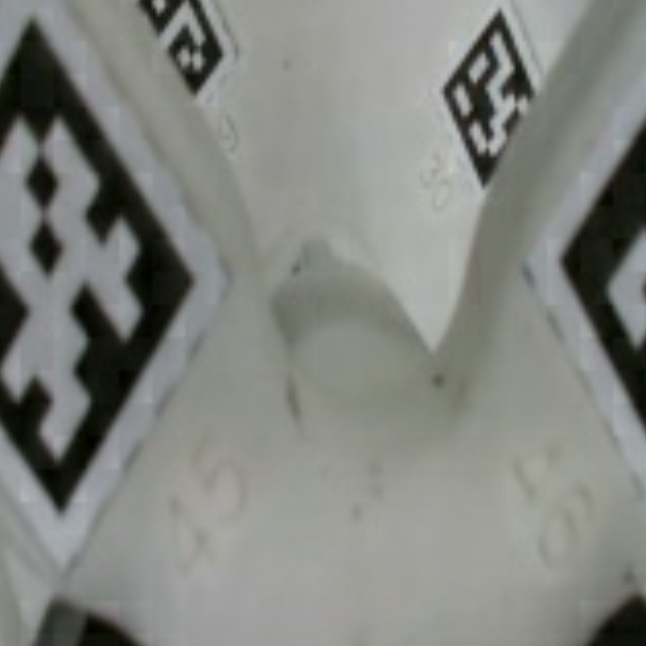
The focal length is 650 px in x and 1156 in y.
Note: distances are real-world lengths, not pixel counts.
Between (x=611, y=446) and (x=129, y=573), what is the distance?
47 mm

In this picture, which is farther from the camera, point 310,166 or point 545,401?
point 310,166

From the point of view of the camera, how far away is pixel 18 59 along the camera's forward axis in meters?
0.06

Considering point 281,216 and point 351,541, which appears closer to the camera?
point 351,541

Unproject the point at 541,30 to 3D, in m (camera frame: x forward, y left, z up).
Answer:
(0.175, -0.059, 0.045)

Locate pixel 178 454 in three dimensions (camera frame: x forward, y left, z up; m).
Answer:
(0.062, 0.014, -0.007)

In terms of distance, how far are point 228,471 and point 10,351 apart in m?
0.02

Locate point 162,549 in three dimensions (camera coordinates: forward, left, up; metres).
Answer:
(0.063, 0.016, -0.012)

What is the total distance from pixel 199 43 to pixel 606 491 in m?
0.13

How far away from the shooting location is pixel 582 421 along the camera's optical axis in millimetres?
63

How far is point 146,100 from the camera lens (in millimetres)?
57

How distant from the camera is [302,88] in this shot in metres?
0.17

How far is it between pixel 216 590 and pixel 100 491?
1.2 centimetres

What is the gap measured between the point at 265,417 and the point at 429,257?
0.12m

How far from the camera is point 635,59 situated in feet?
0.19

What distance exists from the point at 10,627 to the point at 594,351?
17.3 centimetres

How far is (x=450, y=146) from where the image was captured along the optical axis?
178 mm

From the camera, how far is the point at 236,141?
16.8 centimetres

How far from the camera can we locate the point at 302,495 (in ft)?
0.21

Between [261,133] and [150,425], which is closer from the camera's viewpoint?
[150,425]

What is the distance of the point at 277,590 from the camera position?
0.06 m
